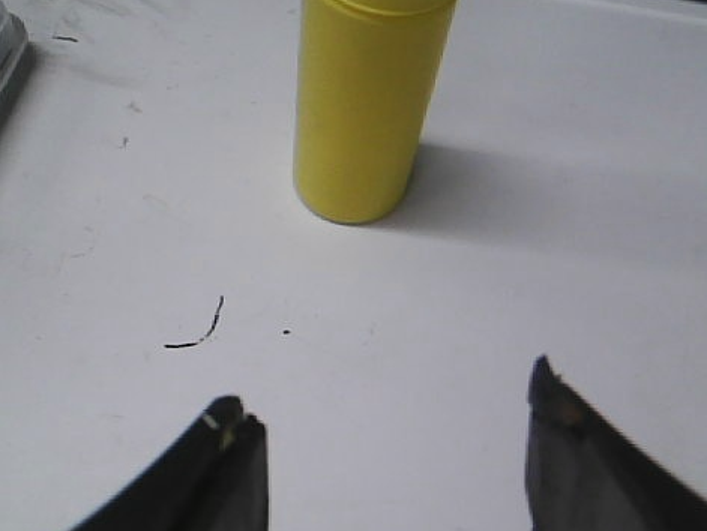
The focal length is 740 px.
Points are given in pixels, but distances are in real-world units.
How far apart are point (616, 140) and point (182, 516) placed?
0.42 m

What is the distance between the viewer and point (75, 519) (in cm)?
30.6

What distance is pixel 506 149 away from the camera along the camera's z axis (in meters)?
0.43

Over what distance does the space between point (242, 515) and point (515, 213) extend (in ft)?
1.09

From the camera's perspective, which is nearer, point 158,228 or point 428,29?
point 428,29

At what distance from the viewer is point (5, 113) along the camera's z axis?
40.5cm

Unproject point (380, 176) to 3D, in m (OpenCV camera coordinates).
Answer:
(0.013, -0.044, 0.360)

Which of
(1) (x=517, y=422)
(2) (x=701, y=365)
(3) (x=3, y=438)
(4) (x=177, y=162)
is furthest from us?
(4) (x=177, y=162)

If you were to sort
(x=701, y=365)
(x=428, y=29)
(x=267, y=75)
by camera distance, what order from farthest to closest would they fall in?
1. (x=267, y=75)
2. (x=701, y=365)
3. (x=428, y=29)

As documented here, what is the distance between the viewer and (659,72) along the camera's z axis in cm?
48.1

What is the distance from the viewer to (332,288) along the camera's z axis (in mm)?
373

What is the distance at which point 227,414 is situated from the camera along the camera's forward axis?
103 mm

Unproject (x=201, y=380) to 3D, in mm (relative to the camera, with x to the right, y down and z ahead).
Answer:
(-69, 52, 342)

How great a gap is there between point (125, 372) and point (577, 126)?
296 millimetres

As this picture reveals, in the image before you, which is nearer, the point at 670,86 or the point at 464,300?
the point at 464,300

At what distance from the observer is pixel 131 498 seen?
0.08 meters

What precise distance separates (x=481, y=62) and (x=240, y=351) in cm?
24.7

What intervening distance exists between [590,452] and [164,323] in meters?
0.29

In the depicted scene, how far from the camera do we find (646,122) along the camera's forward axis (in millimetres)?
457

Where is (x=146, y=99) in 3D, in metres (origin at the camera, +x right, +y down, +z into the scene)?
(-0.117, -0.094, 0.422)

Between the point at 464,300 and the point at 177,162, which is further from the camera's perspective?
the point at 177,162

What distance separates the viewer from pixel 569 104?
458 mm

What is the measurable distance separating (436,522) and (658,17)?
1.264 ft
